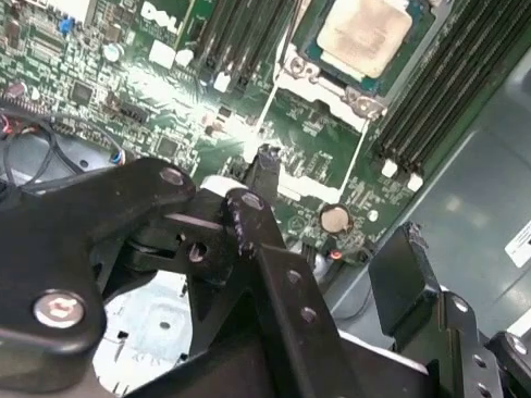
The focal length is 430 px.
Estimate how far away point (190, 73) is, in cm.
25.7
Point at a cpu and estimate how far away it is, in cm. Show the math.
Location: (370, 24)
Edges: (331, 7), (398, 49)
Apparent size = sqrt((398 - 331)^2 + (49 - 7)^2) = 79 px
True size: about 4.4 cm
Depth = focal length * true size / apparent size = 430 * 4.4 / 79 = 23.9 cm
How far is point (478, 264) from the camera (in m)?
0.216
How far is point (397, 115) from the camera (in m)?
0.268
